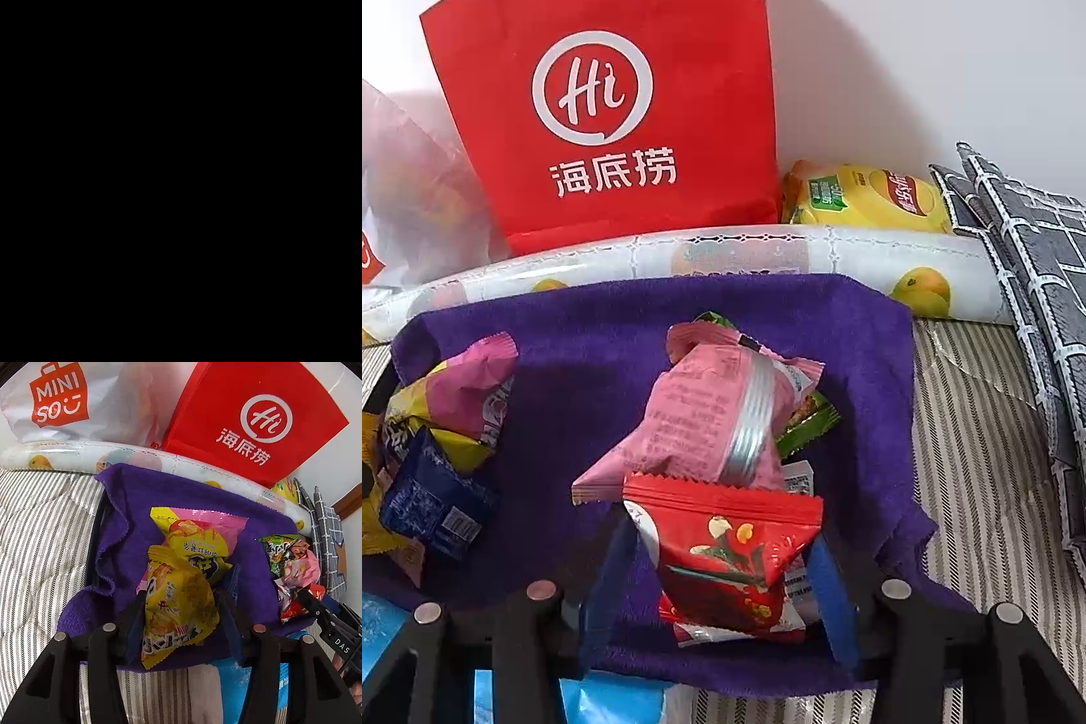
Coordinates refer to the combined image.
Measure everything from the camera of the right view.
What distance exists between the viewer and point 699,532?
0.318 ft

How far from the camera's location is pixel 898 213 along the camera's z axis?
28.1 centimetres

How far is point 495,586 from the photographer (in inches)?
5.96

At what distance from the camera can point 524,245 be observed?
0.300m

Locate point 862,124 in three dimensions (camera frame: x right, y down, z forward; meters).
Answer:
(0.125, -0.222, 0.306)

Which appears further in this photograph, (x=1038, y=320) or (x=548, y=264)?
(x=548, y=264)

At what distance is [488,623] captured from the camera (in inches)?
2.35

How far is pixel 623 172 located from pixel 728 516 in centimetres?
24.0

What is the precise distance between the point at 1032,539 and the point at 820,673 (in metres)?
0.139

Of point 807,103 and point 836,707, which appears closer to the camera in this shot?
point 836,707

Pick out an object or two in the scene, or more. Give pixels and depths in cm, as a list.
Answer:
- green pack (810, 422): 18.9 cm
- red paper bag (607, 103): 21.0 cm
- fruit-print roll (724, 259): 24.0 cm
- blue packet (607, 722): 7.5 cm
- pink pack (711, 422): 11.4 cm
- yellow chips bag (867, 200): 28.5 cm

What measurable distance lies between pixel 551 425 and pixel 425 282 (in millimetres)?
218

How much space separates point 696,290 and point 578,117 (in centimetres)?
14.7

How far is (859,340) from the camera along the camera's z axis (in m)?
0.200

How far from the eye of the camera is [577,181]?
25.7 centimetres

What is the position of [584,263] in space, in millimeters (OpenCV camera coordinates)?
(-91, -68, 250)

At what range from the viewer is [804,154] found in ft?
1.098

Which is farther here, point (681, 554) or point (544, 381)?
point (544, 381)
